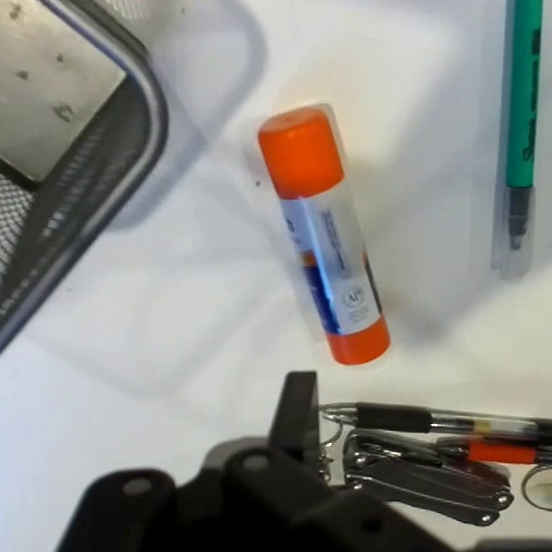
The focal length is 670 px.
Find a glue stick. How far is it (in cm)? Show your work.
Position in the image: (331, 251)
Opposite edges: (295, 247), (358, 226)
Apparent size = sqrt((358 - 295)^2 + (247 - 226)^2) = 66 px
Actual size ≈ 2.6 cm
Depth = focal length * actual size / apparent size = 670 * 2.6 / 66 = 26.4 cm
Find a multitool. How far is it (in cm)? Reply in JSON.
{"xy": [426, 479], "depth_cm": 33.7}
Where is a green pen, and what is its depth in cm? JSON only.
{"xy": [524, 98], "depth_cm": 25.6}
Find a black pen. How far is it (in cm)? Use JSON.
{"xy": [458, 424], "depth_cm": 33.4}
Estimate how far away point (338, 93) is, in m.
0.254
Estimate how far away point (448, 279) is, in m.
0.301
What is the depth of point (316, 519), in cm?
9.3
